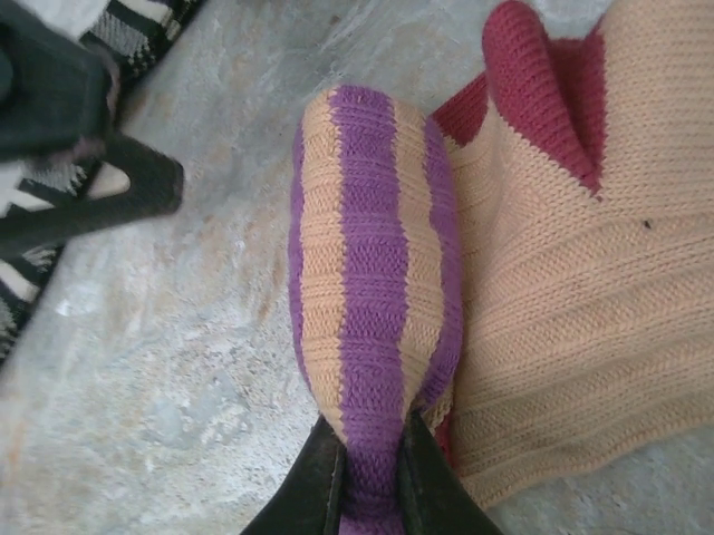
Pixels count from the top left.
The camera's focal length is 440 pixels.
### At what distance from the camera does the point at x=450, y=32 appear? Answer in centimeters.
The camera is 13.9 cm from the point at x=450, y=32.

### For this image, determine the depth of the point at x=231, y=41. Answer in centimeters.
Its depth is about 21.0 cm.

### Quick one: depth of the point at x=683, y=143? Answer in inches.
3.0 in.

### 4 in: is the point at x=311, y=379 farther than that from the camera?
No.

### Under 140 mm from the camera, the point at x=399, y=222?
Yes.

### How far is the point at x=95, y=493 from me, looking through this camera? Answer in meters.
The camera is 0.163 m from the point at x=95, y=493.

